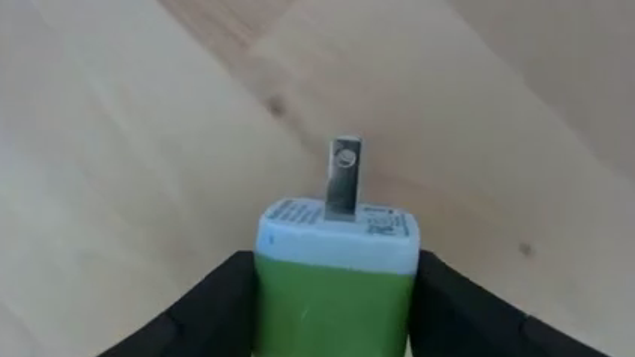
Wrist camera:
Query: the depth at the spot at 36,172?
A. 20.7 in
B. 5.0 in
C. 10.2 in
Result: B.
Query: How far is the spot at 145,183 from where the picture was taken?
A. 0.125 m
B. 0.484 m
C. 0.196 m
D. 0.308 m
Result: A.
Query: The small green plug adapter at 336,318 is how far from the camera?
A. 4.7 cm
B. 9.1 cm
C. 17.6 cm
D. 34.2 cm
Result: B.
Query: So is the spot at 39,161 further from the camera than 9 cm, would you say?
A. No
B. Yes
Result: B.
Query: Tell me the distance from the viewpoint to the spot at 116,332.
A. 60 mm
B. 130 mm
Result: B.
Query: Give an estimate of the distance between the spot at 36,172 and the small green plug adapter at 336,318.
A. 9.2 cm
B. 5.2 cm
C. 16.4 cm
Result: A.
